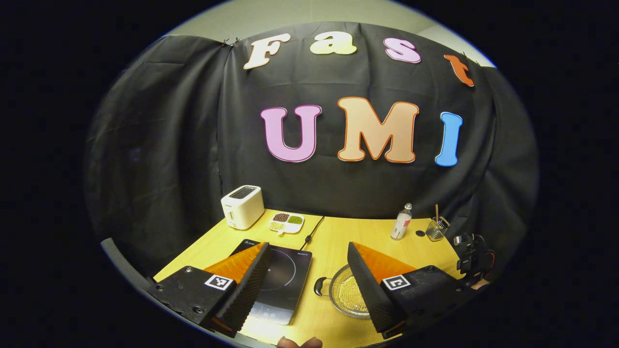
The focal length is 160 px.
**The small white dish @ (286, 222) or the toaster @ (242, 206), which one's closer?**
toaster

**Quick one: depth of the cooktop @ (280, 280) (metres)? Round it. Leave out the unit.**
0.34

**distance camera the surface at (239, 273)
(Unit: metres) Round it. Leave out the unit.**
0.08

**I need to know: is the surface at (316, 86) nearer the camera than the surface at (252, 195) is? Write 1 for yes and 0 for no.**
1

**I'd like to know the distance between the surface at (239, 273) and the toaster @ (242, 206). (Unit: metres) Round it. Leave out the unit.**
0.55

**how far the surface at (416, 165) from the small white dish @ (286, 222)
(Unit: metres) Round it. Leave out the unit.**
0.66

